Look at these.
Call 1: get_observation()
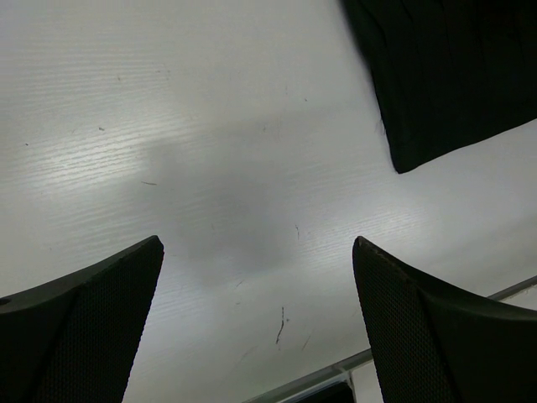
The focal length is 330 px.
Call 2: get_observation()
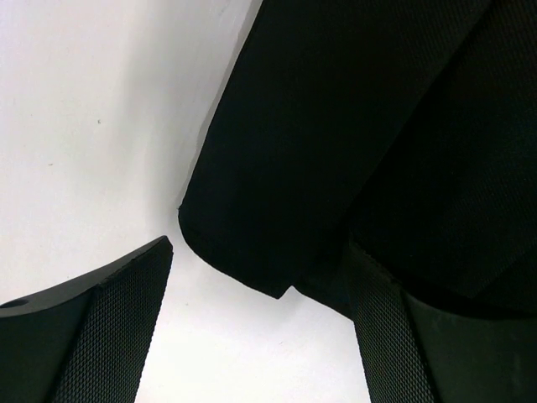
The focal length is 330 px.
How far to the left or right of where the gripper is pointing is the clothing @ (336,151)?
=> Right by 0.032 meters
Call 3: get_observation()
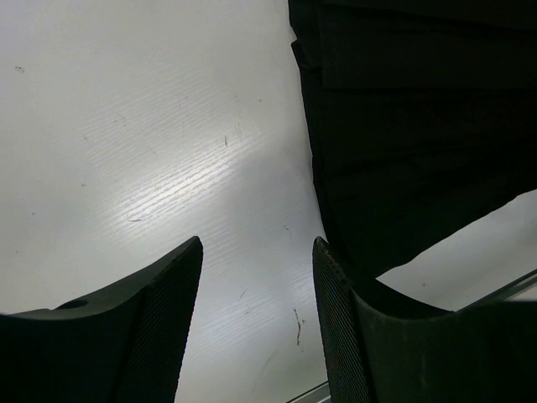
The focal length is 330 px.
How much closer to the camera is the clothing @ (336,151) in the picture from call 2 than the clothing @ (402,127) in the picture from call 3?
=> 0.178 meters
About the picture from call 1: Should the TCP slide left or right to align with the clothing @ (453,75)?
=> Right
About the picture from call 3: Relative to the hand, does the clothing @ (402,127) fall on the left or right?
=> Right
